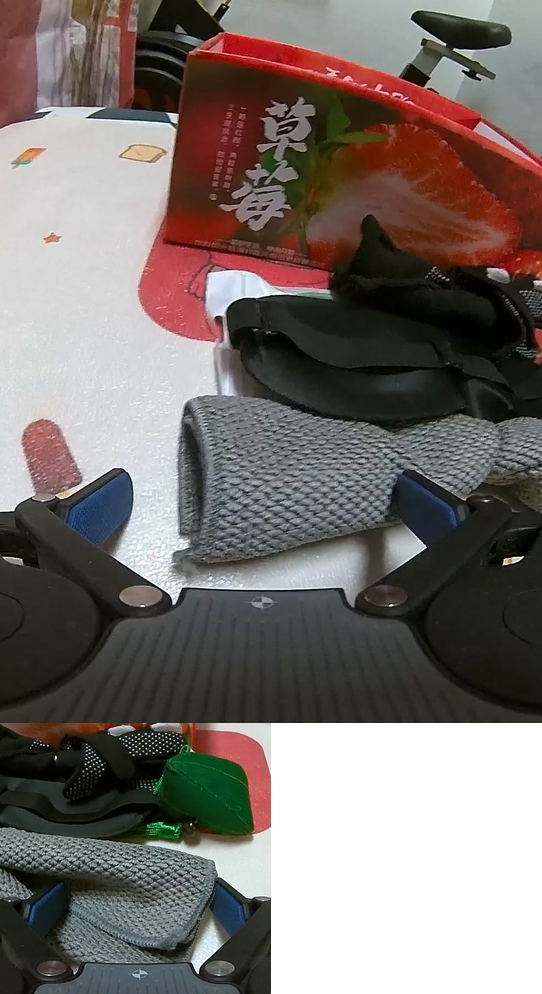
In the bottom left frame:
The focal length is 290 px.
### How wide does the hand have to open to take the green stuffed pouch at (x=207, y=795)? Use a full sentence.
A grasp on the green stuffed pouch at (x=207, y=795) requires a jaw opening of about 5.9 centimeters.

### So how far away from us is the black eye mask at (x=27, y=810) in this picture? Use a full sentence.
The distance from the camera to the black eye mask at (x=27, y=810) is 19.0 centimeters.

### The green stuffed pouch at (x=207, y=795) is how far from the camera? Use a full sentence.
The green stuffed pouch at (x=207, y=795) sits 16.7 centimeters from the camera.

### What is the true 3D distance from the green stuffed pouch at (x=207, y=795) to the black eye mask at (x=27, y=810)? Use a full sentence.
As the crow flies, the green stuffed pouch at (x=207, y=795) to the black eye mask at (x=27, y=810) is 12.1 centimeters.

